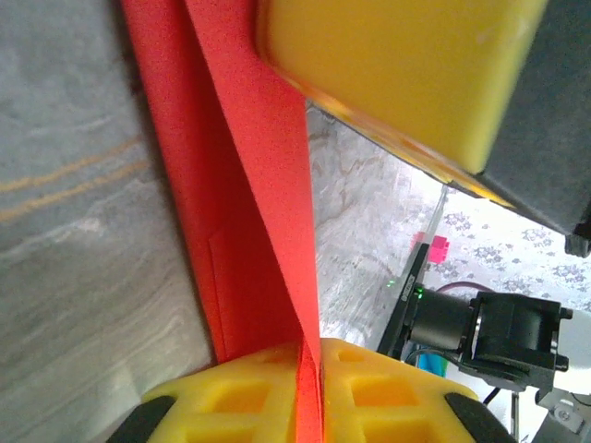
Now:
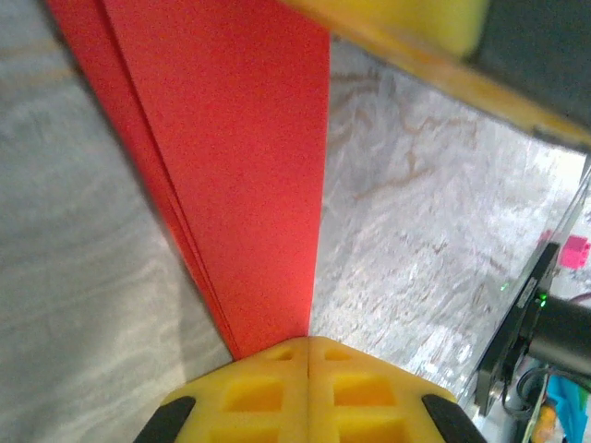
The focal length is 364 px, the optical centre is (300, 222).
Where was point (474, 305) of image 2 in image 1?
[375, 306]
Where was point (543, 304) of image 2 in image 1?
[420, 296]
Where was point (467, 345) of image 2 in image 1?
[369, 340]
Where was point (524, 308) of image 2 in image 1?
[407, 301]
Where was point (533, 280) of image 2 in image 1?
[411, 276]
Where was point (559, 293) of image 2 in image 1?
[427, 283]
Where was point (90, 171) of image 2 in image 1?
[139, 248]
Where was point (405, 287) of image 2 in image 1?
[334, 301]
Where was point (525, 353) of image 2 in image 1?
[408, 339]
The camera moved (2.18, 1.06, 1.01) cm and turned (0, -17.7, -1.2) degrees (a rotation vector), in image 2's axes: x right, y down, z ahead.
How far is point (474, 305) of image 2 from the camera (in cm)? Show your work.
In image 1: (375, 306)
Lens distortion: small
Without the rotation = (375, 306) rotated by (0, 17.7, 1.2) degrees = (502, 319)
Parallax in x = 502 - 474 = 28 px
Pixels from centre = 502 - 300 = 202 px
Depth = (focal length · move right - pixels from centre · move ahead) / parallax = (364 · 2.18 - 202 · 1.01) / 28 = (793.52 - 204.02) / 28 = 589.5 / 28 = 21.1 cm
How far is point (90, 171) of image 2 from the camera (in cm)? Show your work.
In image 1: (139, 248)
Lens distortion: small
Without the rotation = (139, 248) rotated by (0, 17.7, 1.2) degrees = (260, 244)
Parallax in x = 260 - 90 = 170 px
Pixels from centre = 260 - 300 = -40 px
Depth = (focal length · move right - pixels from centre · move ahead) / parallax = (364 · 2.18 - (-40) · 1.01) / 170 = (793.52 - (-40.4)) / 170 = 833.92 / 170 = 4.9 cm
